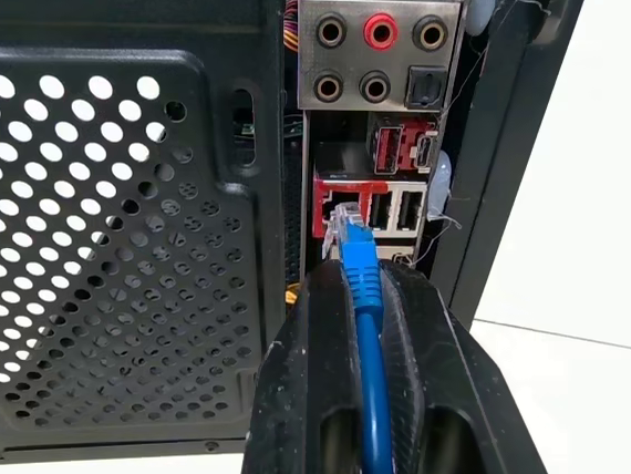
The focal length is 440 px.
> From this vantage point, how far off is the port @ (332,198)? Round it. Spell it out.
Five inches.
